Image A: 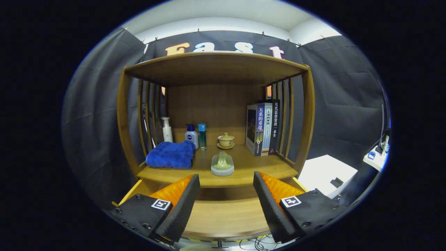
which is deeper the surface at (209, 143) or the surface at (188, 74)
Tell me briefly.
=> the surface at (209, 143)
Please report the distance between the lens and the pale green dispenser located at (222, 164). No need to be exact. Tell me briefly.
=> 33 cm.
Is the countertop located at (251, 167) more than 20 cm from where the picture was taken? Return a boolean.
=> True
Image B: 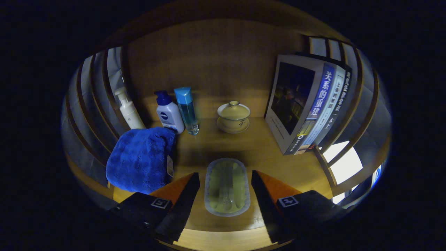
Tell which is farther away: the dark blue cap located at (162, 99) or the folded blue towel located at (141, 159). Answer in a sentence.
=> I'd go with the dark blue cap.
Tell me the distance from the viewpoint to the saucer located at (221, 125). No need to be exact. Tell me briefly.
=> Roughly 30 cm from the viewpoint.
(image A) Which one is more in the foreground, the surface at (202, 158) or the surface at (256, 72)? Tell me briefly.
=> Looks like the surface at (256, 72).
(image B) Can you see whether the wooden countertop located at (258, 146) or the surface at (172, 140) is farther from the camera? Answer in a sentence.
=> It's the wooden countertop located at (258, 146).
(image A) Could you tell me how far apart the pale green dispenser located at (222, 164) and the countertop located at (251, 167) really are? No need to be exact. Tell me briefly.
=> Around 11 cm.
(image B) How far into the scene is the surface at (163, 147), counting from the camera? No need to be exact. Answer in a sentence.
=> The camera is 19 cm from the surface at (163, 147).
